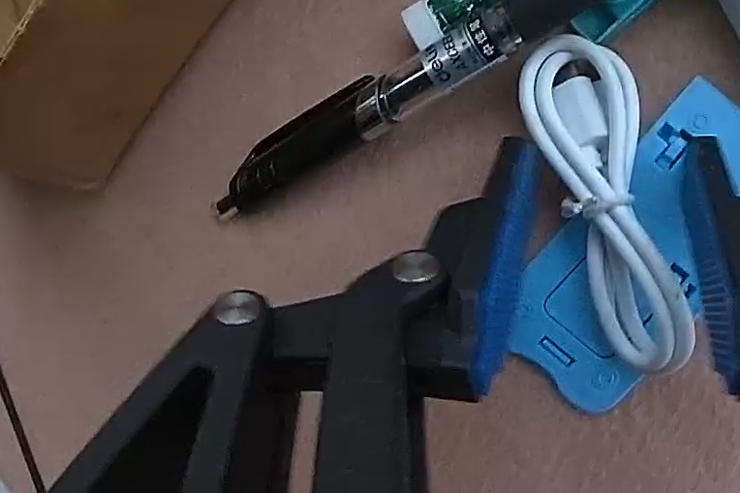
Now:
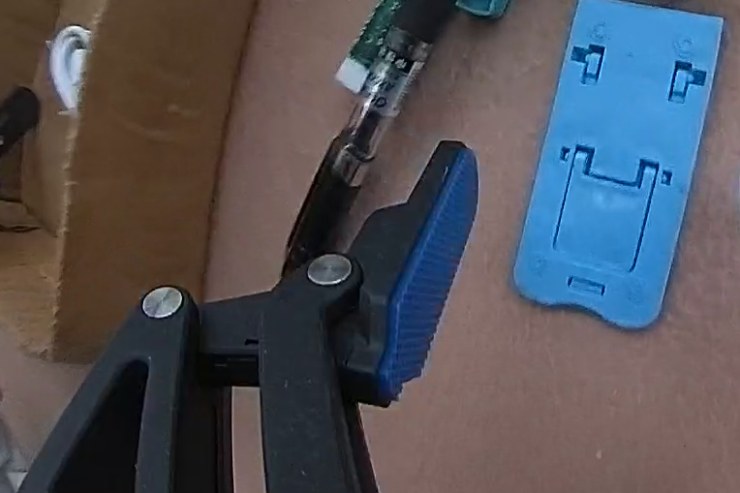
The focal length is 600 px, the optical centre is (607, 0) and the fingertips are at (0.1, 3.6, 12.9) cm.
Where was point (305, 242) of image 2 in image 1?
[279, 163]
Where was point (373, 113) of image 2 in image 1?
[426, 79]
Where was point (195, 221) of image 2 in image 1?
[160, 73]
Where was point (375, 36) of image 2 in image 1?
out of view
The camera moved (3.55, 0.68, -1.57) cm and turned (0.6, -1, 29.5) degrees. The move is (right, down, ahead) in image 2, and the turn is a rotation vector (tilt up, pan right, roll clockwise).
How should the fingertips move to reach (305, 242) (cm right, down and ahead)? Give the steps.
Same point in image 1: (279, 163)
Lens distortion: too large to triangulate
Depth ≈ 13.9 cm
Right of the camera ≈ -8.2 cm
Down from the camera ≈ 6.6 cm
Offset = (right, down, depth) - fingertips = (-8.2, 6.6, 13.9) - (0.1, 3.6, 12.9) = (-8.3, 3.0, 1.0) cm
Between the fingers? no
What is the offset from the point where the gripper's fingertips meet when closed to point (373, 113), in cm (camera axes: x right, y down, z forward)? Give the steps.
Same point in image 1: (426, 79)
Lens distortion: too large to triangulate
Depth ≈ 13.9 cm
Right of the camera ≈ -5.8 cm
Down from the camera ≈ 2.8 cm
Offset = (right, down, depth) - fingertips = (-5.8, 2.8, 13.9) - (0.1, 3.6, 12.9) = (-5.9, -0.8, 1.0) cm
Between the fingers? no
